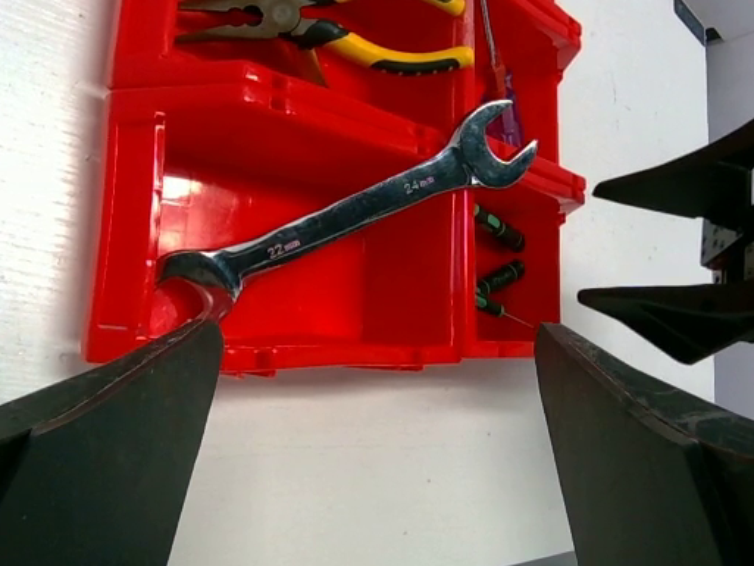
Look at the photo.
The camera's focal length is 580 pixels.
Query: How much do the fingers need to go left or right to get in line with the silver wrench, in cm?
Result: Right 4.3 cm
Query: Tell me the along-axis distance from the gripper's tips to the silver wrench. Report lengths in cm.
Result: Roughly 16.3 cm
